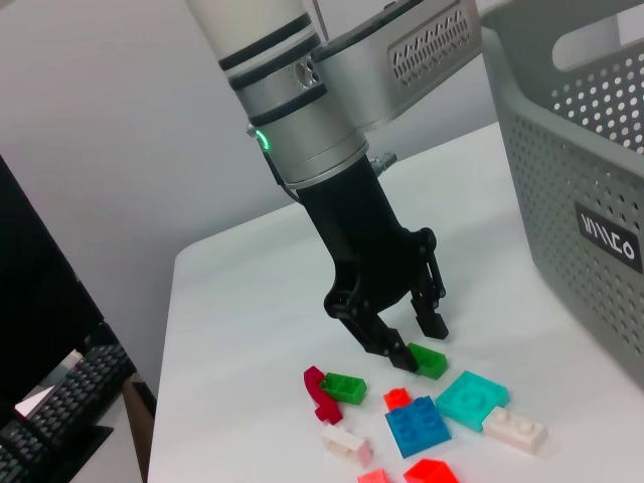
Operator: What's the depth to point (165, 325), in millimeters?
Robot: 829 mm
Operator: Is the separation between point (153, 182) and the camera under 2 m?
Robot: Yep
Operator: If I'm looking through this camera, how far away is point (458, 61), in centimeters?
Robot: 33.2 cm
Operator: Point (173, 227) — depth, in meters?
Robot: 0.768 m
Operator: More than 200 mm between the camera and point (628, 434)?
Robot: Yep
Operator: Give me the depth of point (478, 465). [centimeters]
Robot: 34.6 cm
